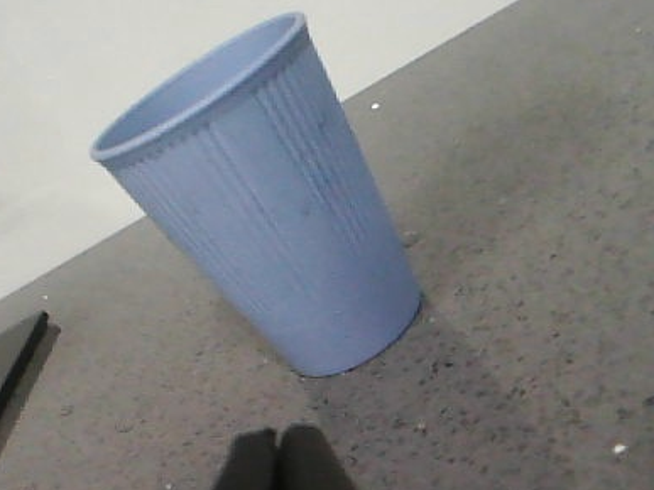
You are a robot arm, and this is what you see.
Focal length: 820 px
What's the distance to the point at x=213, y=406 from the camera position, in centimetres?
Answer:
31.4 centimetres
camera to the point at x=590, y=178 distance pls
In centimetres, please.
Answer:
30.7 centimetres
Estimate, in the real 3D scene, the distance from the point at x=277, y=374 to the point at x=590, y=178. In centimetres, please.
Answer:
13.5 centimetres
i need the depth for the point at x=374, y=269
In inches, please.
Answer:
10.7 inches
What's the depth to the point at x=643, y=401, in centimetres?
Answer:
20.4 centimetres
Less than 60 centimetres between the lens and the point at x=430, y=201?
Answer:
Yes
